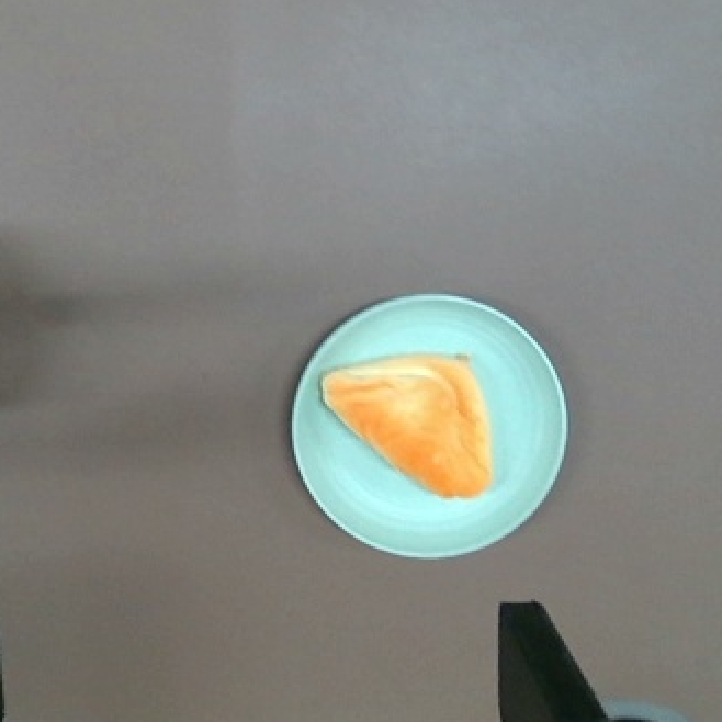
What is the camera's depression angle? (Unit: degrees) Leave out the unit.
77
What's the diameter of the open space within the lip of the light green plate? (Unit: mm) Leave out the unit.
186
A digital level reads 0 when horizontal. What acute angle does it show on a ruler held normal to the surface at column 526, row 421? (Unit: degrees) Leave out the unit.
85
